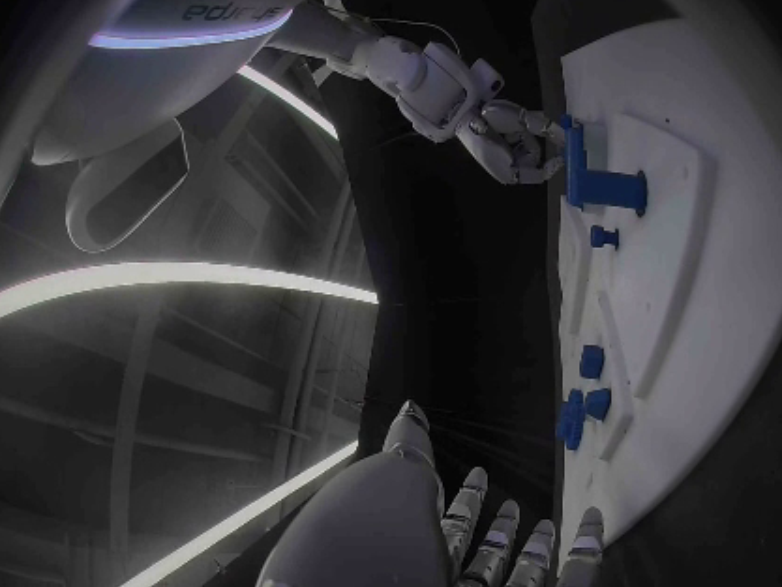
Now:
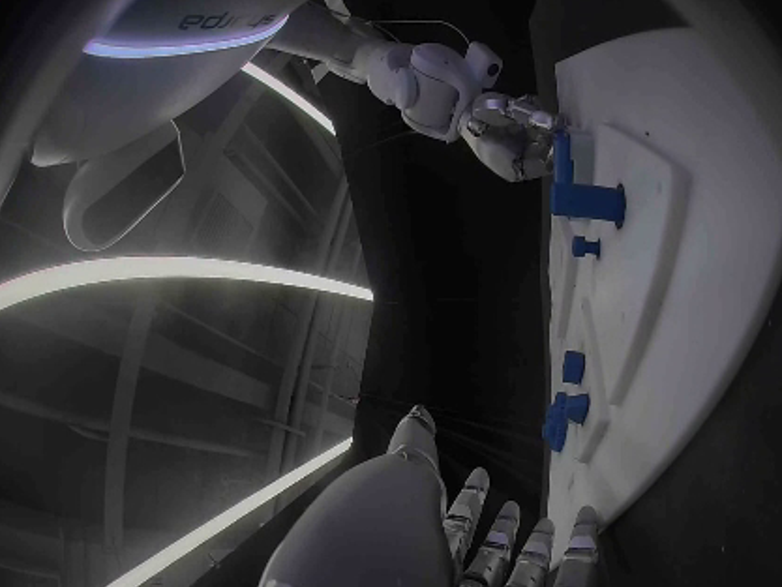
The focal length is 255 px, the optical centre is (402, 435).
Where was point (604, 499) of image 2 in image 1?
[627, 498]
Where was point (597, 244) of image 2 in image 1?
[615, 235]
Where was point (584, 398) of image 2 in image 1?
[605, 393]
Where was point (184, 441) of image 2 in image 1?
[189, 446]
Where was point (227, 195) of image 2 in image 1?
[230, 201]
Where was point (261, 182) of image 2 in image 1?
[264, 187]
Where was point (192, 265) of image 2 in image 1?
[196, 270]
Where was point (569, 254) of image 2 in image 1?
[583, 246]
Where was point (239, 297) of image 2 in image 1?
[243, 302]
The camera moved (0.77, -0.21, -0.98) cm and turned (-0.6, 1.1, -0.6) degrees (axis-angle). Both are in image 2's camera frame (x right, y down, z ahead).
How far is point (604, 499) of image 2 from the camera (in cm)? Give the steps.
Same point in image 1: (627, 498)
Lens distortion: too large to triangulate
Depth by eye ≈ 12.9 cm
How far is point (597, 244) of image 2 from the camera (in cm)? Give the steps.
Same point in image 1: (615, 235)
Lens distortion: too large to triangulate
Depth by eye ≈ 12.6 cm
